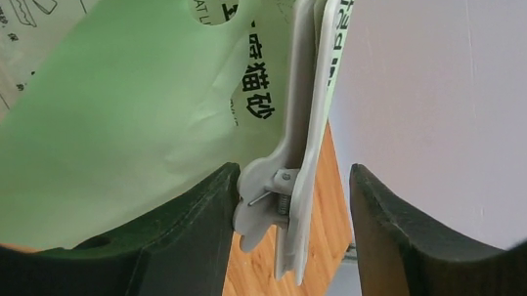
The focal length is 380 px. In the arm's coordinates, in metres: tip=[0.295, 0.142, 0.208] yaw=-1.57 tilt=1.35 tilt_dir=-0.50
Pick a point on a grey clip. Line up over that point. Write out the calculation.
Grey clip: at (305, 127)
Spot straight below the gripper: (13, 176)
Offset right in the image: about -0.014 m (as if seen from straight overhead; perspective puts the point's pixel right of the landing spot)
Offset up in the image: about 0.016 m
Image right, in the arm's axes = (cos(yaw), sin(yaw)) = (cos(-1.57), sin(-1.57)) = (0.001, -1.000)
Image up, in the arm's axes = (-sin(yaw), cos(yaw)) = (1.000, 0.001)
Move = offset right * image right + offset up * image up = -0.014 * (0.001, -1.000) + 0.016 * (1.000, 0.001) = (0.016, 0.014) m
Goal = tip + move = (0.295, 0.142) + (0.016, 0.014) = (0.311, 0.156) m
Length of the move = sqrt(0.016^2 + 0.014^2) = 0.021 m
Already lined up (within 0.02 m)? 0.021 >= 0.02, so no
